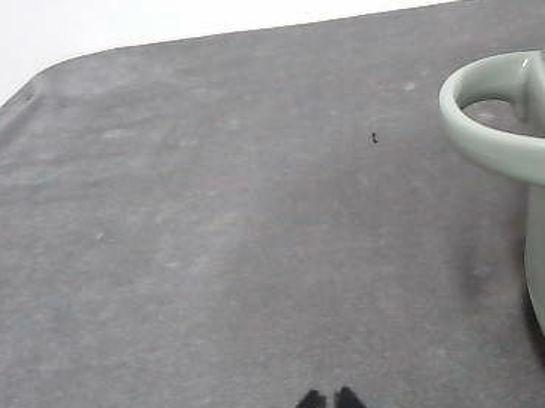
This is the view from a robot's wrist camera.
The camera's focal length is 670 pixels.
<question>distance from camera to the point at 303,301?</question>
<answer>33.7 cm</answer>
<question>How far does the camera sit from the point at 325,20?</question>
<answer>73.4 cm</answer>
<question>Please determine whether the point at 159,183 is closer to the camera than the point at 48,109. Yes or no?</question>
<answer>yes</answer>
<question>which is deeper the point at 290,17 or the point at 265,229</question>
<answer>the point at 290,17</answer>
<question>In three-dimensional space, how far apart are the point at 48,109 and the point at 159,183?</question>
<answer>24.4 cm</answer>
<question>What depth would a depth sensor at the camera report for the point at 101,9?</question>
<answer>75.3 cm</answer>
<question>Length of the straight line joining the point at 265,229 and the point at 290,17?</question>
<answer>39.5 cm</answer>
